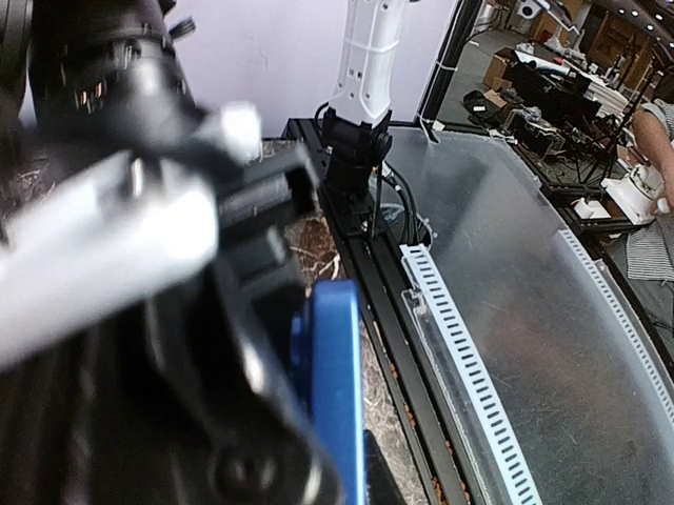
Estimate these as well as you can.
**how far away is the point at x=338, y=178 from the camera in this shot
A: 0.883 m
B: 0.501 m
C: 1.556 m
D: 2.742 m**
B: 0.501 m

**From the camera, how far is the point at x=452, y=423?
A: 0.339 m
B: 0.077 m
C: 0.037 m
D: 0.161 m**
A: 0.339 m

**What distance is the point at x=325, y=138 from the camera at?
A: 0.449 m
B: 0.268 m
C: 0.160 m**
A: 0.449 m

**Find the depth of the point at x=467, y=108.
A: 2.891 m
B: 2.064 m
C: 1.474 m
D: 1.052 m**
A: 2.891 m

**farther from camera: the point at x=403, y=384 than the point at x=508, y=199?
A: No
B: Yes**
A: No

